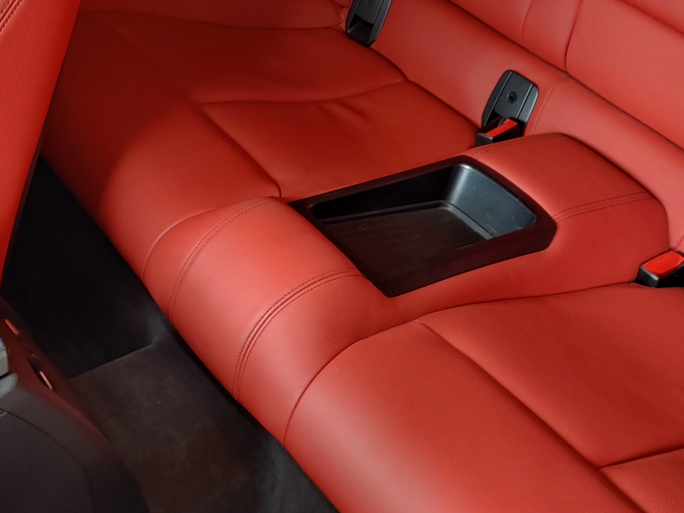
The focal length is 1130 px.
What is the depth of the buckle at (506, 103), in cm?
135.8
